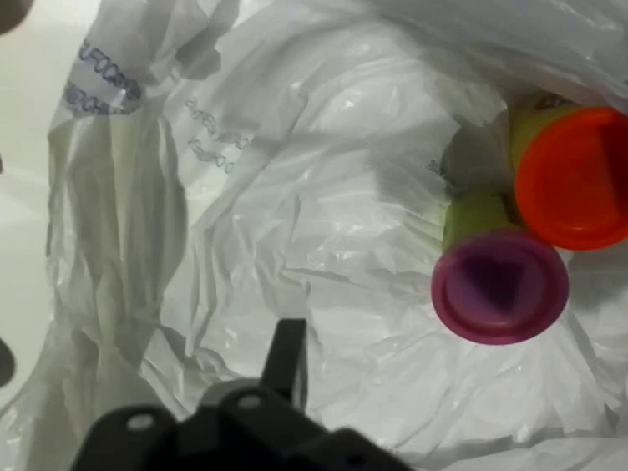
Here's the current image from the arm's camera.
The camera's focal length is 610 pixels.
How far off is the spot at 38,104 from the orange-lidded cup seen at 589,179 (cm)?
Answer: 21.7 centimetres
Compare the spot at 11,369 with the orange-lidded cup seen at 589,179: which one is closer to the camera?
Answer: the orange-lidded cup seen at 589,179
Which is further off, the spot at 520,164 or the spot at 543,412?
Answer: the spot at 543,412
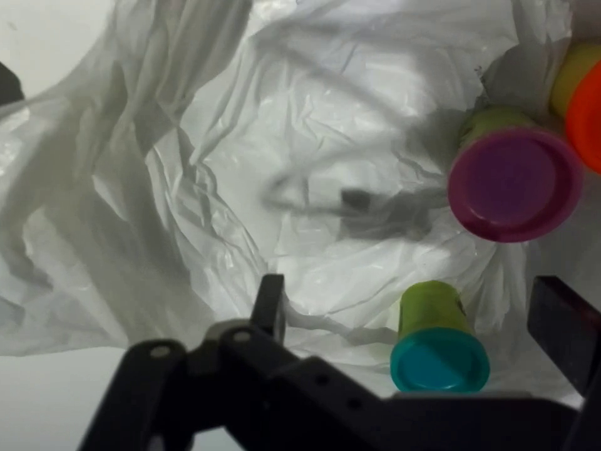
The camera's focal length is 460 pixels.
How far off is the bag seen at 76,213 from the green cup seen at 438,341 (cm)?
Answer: 17.5 centimetres
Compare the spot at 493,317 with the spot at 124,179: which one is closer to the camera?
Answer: the spot at 124,179
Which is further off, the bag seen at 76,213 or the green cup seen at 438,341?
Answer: the green cup
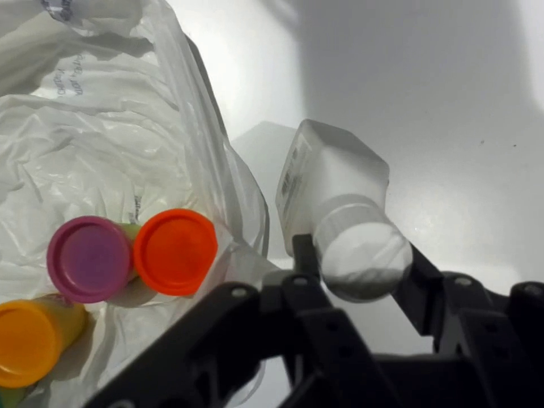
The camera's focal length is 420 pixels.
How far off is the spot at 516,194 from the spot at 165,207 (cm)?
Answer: 24.4 centimetres
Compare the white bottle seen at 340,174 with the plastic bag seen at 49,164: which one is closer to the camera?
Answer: the white bottle
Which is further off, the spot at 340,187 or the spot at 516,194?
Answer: the spot at 516,194
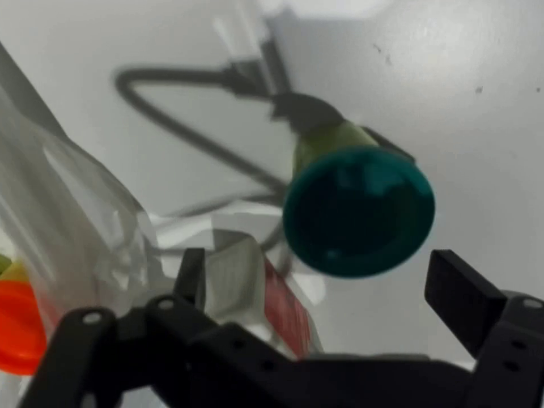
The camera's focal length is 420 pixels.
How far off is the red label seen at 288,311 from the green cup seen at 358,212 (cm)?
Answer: 7.9 centimetres
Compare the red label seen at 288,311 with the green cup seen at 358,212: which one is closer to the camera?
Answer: the green cup
